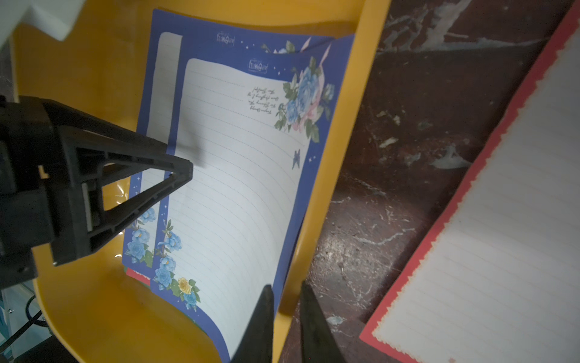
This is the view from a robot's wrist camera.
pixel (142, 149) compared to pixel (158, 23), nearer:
pixel (142, 149)
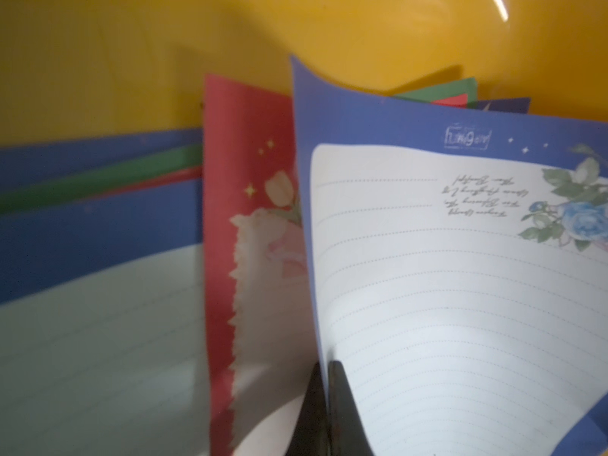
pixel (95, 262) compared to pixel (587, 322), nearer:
pixel (95, 262)
